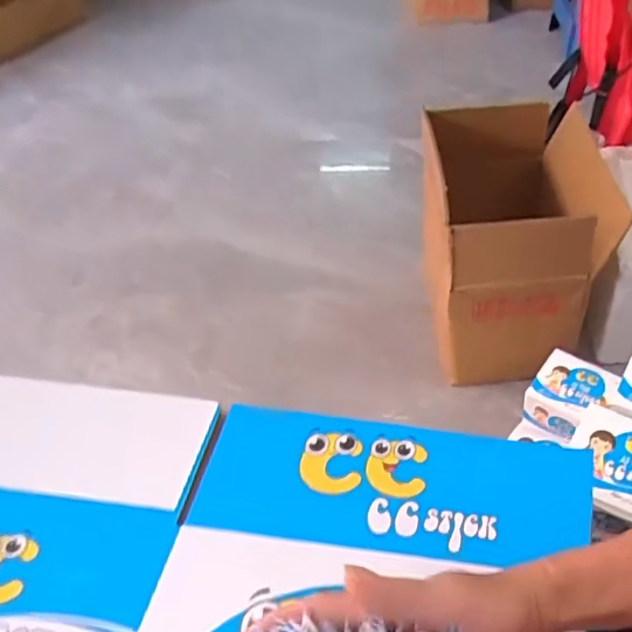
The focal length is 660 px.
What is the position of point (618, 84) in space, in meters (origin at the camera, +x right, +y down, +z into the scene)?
(0.586, -0.437, 1.287)

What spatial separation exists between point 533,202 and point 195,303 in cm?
76.3

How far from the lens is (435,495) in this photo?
0.48m

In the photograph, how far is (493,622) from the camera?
317 mm

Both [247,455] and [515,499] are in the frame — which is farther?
[247,455]

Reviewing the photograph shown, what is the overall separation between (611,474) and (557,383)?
349 mm

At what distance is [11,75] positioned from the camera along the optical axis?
227.1 cm

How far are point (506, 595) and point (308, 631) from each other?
0.352ft

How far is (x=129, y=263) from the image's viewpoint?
1887mm

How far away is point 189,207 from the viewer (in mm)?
1854

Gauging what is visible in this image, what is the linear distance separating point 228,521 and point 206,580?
0.147ft

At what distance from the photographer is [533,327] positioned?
1.19 m

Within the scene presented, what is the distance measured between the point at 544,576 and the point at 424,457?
170 mm

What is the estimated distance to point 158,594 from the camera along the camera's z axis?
463mm

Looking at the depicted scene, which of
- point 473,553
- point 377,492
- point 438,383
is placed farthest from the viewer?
point 438,383

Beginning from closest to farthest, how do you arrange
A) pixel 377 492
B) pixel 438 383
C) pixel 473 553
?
pixel 473 553 → pixel 377 492 → pixel 438 383

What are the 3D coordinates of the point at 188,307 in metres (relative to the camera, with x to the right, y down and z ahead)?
(-0.249, 0.003, 1.566)

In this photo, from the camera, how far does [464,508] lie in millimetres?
470

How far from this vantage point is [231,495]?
50.7 cm

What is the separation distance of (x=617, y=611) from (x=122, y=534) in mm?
346

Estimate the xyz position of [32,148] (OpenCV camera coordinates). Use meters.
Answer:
(-0.643, -0.365, 1.961)
